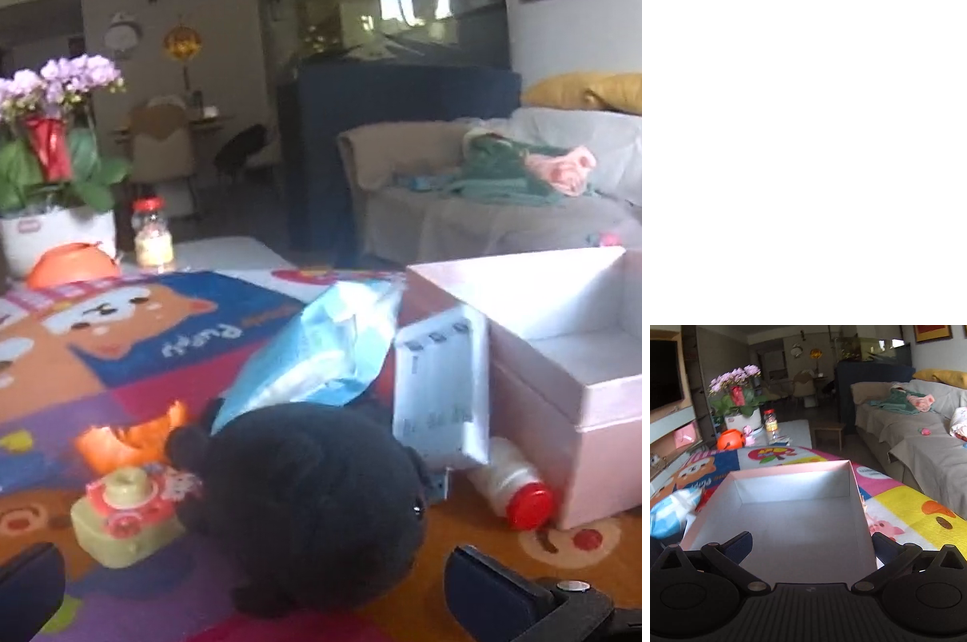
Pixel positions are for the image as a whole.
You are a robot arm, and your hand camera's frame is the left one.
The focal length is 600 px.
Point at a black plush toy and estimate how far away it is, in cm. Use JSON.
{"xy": [314, 509], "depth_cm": 18.7}
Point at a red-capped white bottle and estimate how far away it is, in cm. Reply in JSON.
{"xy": [518, 489], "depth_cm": 22.8}
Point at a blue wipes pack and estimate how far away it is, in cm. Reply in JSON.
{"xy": [314, 357], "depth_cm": 26.1}
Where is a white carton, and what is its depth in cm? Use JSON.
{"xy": [442, 389], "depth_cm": 25.1}
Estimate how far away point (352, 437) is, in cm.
20.2
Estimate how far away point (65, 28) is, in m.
4.545
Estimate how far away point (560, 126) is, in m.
1.658
